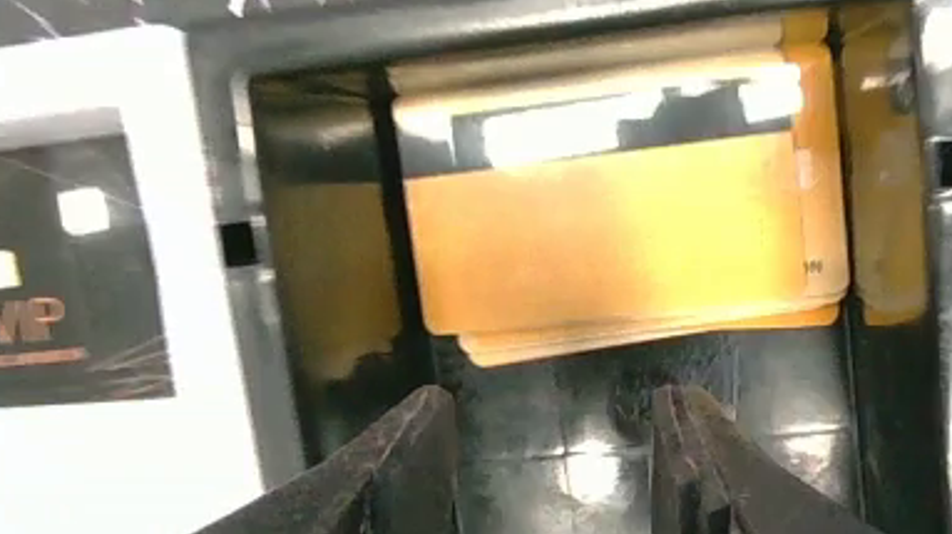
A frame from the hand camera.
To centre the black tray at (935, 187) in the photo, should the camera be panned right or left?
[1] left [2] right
[2]
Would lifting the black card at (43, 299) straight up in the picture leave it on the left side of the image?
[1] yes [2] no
[1]
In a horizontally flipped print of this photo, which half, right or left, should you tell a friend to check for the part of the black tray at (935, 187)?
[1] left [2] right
[1]
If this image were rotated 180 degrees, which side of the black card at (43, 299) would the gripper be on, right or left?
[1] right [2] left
[2]
